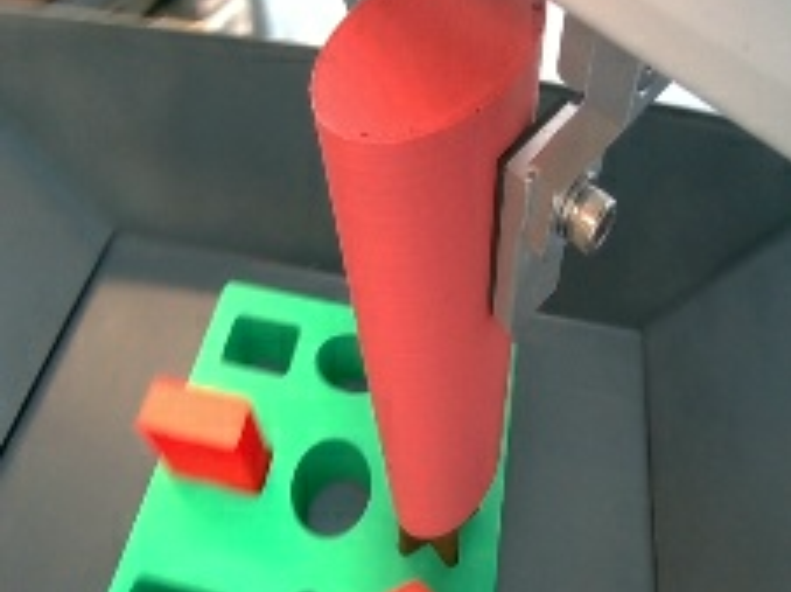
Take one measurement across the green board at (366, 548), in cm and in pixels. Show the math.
True span ≈ 22.7 cm
Edges: (147, 490), (492, 582)
Span in the image = √((492 - 147)² + (582 - 490)²) = 357 px
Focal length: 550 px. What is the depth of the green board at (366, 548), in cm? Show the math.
Depth = focal length × true span / span in the image = 550 × 22.7 / 357 = 35.0 cm
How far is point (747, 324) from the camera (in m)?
0.40
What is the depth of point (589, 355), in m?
0.47
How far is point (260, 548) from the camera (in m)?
0.34
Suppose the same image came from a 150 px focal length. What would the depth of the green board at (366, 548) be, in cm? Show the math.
Depth = focal length × true span / span in the image = 150 × 22.7 / 357 = 9.5 cm
